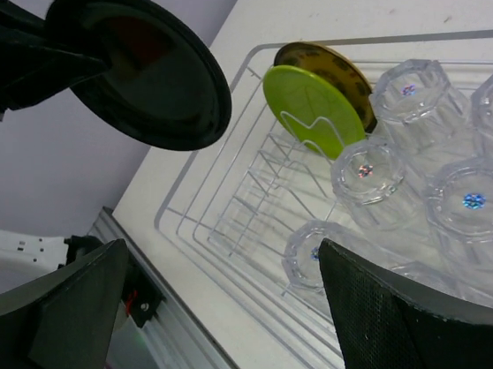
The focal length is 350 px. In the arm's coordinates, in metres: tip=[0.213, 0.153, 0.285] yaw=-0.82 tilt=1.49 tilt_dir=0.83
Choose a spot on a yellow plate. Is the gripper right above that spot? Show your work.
Yellow plate: pixel (312, 56)
Spot straight below the gripper: (424, 329)
Gap right in the image ≈ 0.002 m
Gap up in the image ≈ 0.262 m
Image right, in the arm's axes = (cos(yaw), sin(yaw)) = (cos(-0.82), sin(-0.82)) = (0.682, -0.731)
Image up, in the arm's axes = (-sin(yaw), cos(yaw)) = (0.731, 0.682)
Move = gap right * image right + gap up * image up = 0.002 * (0.682, -0.731) + 0.262 * (0.731, 0.682) = (0.193, 0.177) m
New position = tip + move = (0.213, 0.153) + (0.193, 0.177) = (0.406, 0.330) m
Length of the move = sqrt(0.193^2 + 0.177^2) = 0.262 m
Lined up (within 0.02 m)? 0.262 >= 0.02, so no
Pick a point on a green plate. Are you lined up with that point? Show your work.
Green plate: pixel (294, 91)
Spot straight below the gripper: (424, 329)
Gap right in the image ≈ -0.035 m
Gap up in the image ≈ 0.250 m
Image right, in the arm's axes = (cos(yaw), sin(yaw)) = (cos(-0.82), sin(-0.82)) = (0.682, -0.731)
Image up, in the arm's axes = (-sin(yaw), cos(yaw)) = (0.731, 0.682)
Move = gap right * image right + gap up * image up = -0.035 * (0.682, -0.731) + 0.250 * (0.731, 0.682) = (0.159, 0.196) m
New position = tip + move = (0.213, 0.153) + (0.159, 0.196) = (0.372, 0.349) m
Length of the move = sqrt(0.159^2 + 0.196^2) = 0.252 m
Lined up (within 0.02 m)? 0.252 >= 0.02, so no
